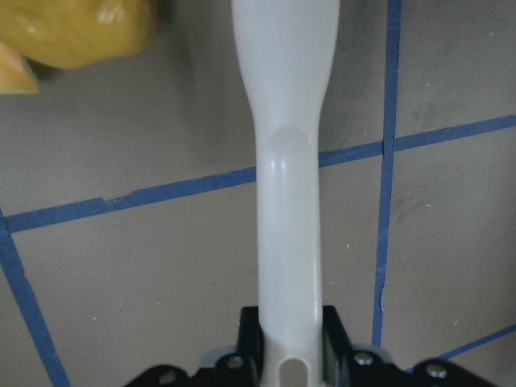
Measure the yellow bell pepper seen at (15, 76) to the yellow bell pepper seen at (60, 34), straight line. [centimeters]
4.0 centimeters.
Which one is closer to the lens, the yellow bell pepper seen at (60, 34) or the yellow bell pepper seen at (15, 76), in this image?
The yellow bell pepper seen at (60, 34).
